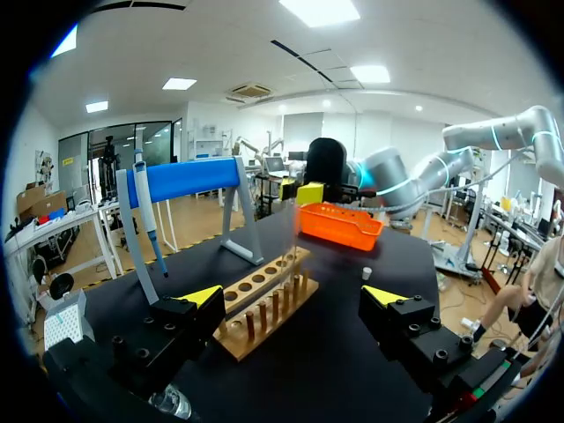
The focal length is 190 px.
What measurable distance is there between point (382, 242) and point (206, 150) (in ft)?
15.857

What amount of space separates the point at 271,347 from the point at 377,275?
329 millimetres

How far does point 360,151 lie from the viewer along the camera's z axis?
15.679 feet

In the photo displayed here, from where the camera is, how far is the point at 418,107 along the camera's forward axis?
9.519 feet

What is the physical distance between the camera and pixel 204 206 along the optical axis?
11.528 feet

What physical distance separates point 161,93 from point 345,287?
4746 mm

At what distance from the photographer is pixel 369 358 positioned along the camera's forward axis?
222 mm

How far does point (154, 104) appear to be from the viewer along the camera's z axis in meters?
3.084

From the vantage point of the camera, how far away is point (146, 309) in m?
0.267

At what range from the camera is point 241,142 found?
269.4 centimetres

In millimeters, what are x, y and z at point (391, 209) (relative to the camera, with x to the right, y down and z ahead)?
(237, -27, 398)

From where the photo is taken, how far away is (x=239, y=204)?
3.702 meters

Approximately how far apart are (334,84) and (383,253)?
12.277 ft

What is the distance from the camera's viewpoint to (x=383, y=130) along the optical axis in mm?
4199

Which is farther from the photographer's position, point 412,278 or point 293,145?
point 293,145

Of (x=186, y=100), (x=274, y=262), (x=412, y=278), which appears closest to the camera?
(x=274, y=262)

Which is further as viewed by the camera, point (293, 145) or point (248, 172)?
point (293, 145)

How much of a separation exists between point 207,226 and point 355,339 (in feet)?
8.883

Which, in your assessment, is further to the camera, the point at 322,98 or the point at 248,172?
the point at 322,98

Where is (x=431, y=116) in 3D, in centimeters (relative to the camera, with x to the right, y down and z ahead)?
(344.6, -256.7, 310.4)

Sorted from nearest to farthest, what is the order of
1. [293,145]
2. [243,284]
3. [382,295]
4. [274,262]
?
[382,295] → [243,284] → [274,262] → [293,145]

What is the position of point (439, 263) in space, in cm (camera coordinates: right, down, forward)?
(167.2, 47.9, 159.4)

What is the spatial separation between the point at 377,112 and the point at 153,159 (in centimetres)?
654.4
